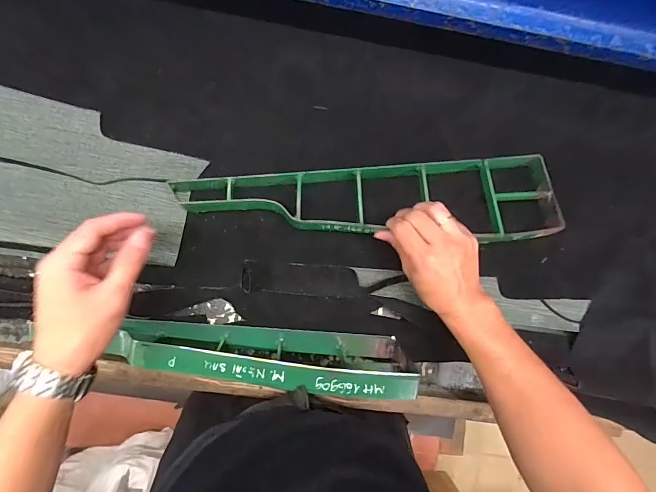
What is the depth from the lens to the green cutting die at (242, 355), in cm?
45.8
